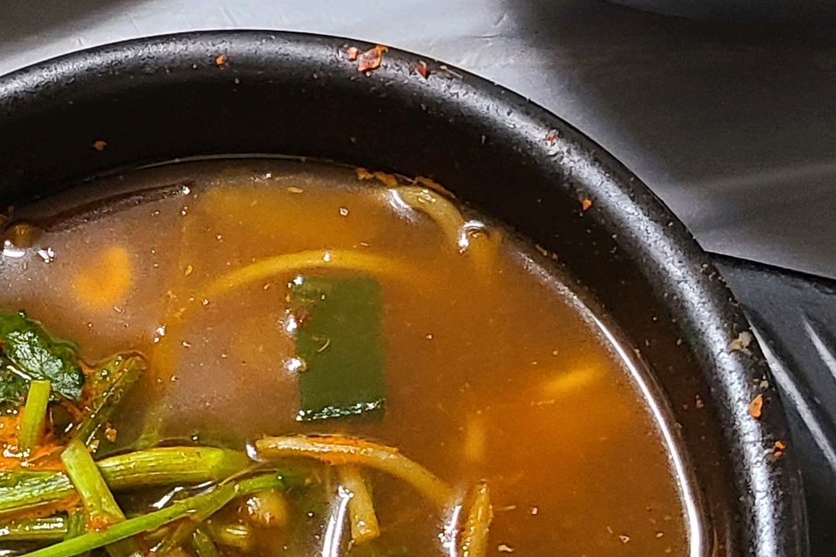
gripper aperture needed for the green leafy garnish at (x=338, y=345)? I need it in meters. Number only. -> 0.013
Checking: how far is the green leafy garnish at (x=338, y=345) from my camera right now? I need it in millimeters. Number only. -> 380
